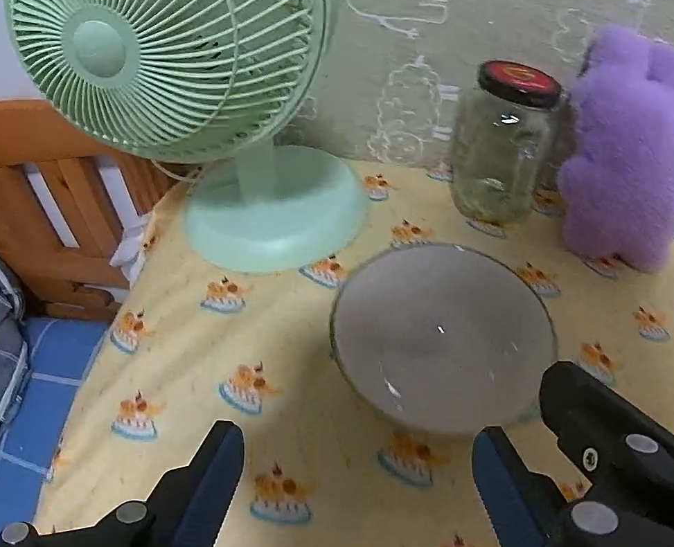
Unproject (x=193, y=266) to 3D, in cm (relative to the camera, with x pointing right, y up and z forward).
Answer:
(-12.2, 0.8, 34.8)

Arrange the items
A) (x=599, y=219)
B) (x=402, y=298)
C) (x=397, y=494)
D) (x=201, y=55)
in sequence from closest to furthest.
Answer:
1. (x=201, y=55)
2. (x=397, y=494)
3. (x=402, y=298)
4. (x=599, y=219)

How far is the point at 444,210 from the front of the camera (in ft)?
1.278

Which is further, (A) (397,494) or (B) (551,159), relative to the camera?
(B) (551,159)

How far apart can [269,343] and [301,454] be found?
0.277ft

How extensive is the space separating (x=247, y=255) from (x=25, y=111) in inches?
15.67

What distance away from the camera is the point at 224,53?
0.174 meters

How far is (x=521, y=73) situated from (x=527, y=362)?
23.9 centimetres

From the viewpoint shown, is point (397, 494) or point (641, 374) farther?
point (641, 374)

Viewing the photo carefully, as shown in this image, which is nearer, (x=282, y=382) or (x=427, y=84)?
(x=282, y=382)

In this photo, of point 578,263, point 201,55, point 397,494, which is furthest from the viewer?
point 578,263

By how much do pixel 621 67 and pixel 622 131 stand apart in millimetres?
64

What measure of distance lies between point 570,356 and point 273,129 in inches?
10.23

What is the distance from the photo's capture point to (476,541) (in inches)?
7.84

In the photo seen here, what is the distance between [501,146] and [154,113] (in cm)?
25.3

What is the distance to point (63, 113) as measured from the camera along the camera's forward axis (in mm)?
216

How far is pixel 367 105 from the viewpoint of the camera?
0.412 metres

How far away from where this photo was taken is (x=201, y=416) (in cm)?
25.7

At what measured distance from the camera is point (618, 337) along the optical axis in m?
0.290

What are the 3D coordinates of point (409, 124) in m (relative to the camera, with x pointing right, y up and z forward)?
(0.073, 0.156, 0.419)

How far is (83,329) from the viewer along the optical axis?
0.661 m

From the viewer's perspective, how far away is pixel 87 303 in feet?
2.397

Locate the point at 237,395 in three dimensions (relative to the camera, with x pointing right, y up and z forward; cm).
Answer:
(-6.6, -7.9, 26.7)
